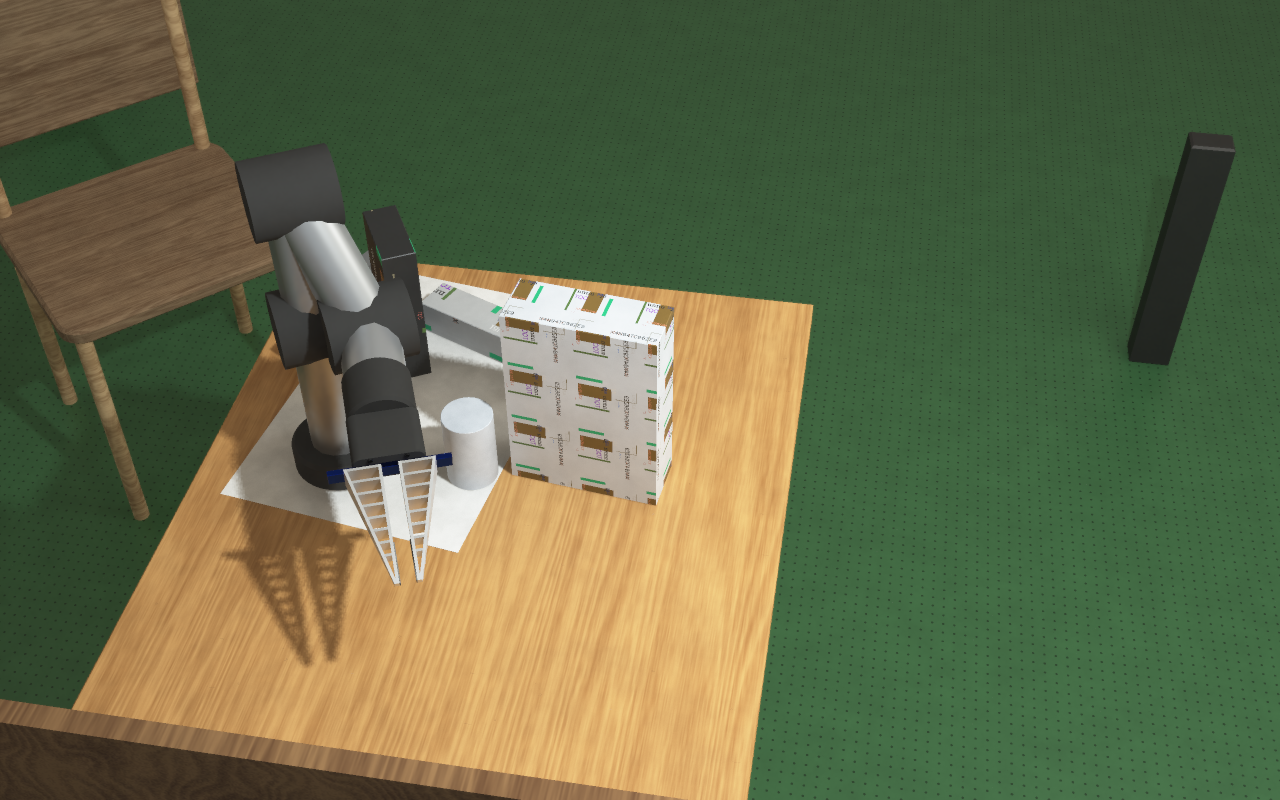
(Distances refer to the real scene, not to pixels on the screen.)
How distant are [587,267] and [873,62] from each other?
1.132m

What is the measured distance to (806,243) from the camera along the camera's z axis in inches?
134.31

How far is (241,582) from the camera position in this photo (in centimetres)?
154.5

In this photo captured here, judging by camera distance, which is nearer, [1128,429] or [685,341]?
[685,341]

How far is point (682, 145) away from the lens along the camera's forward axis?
3699 mm

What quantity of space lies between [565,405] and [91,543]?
153.9 centimetres

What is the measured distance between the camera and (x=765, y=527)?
1598mm

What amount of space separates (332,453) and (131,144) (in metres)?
2.374

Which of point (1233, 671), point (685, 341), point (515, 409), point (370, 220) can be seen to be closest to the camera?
point (515, 409)

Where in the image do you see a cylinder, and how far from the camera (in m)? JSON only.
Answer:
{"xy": [470, 443], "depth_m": 1.589}

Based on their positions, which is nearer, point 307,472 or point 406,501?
point 406,501

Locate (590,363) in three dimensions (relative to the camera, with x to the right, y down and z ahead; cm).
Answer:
(-4.9, -3.6, 150.7)

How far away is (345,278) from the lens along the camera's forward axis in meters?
1.468

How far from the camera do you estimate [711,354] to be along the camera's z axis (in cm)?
179.9

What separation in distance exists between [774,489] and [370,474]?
0.462m

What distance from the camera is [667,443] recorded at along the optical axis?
1615mm

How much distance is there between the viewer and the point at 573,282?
74.78 inches

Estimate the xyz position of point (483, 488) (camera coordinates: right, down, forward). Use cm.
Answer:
(-16.9, 9.6, 164.0)
